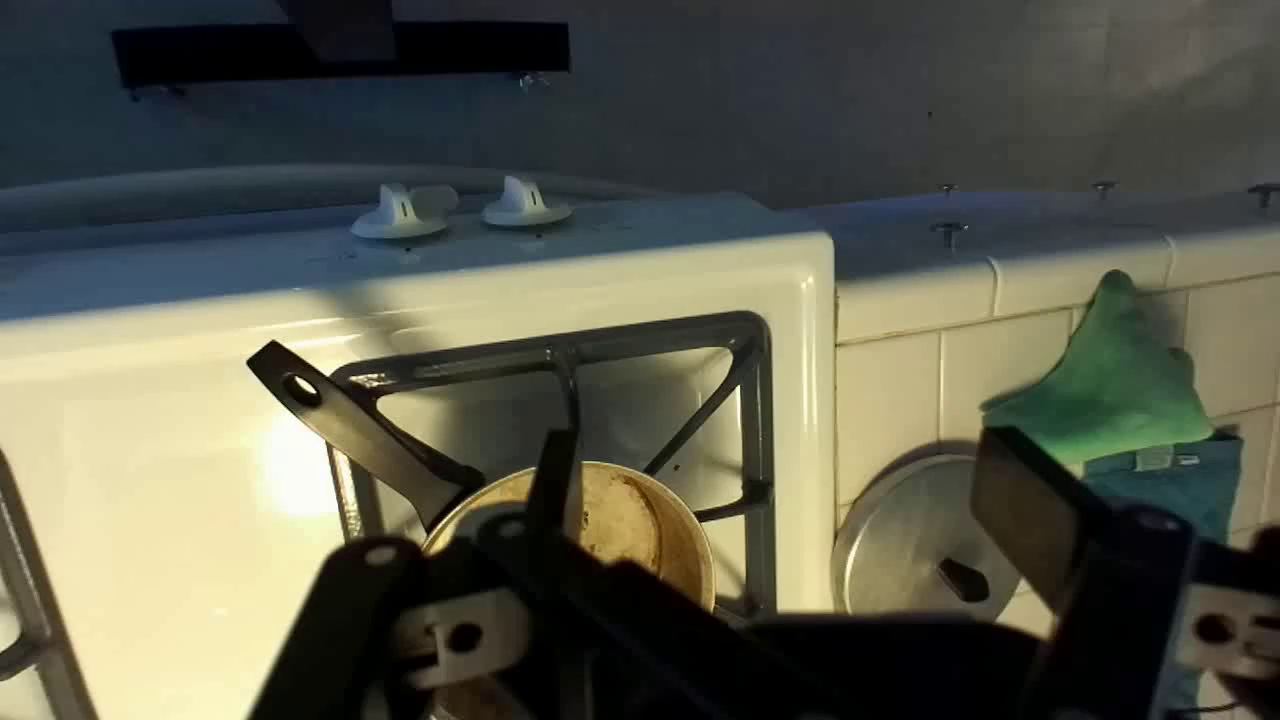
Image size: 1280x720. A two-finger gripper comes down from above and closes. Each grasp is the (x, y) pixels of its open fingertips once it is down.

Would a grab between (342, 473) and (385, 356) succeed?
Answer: Yes

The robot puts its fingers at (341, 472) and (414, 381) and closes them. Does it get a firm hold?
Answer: Yes

